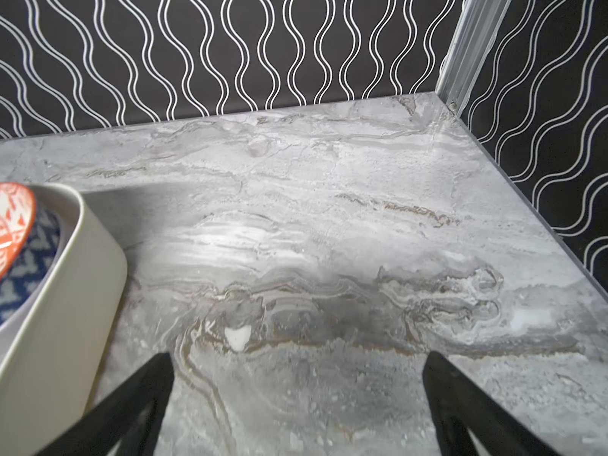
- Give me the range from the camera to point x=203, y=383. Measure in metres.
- The depth is 0.185 m.
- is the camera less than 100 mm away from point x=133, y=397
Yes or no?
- yes
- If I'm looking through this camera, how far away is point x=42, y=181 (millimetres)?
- It's 313 mm away.
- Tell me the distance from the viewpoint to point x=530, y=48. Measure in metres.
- Around 0.308 m.
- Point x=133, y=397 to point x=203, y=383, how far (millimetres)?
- Just about 129 mm.
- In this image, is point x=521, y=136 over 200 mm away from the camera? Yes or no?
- yes
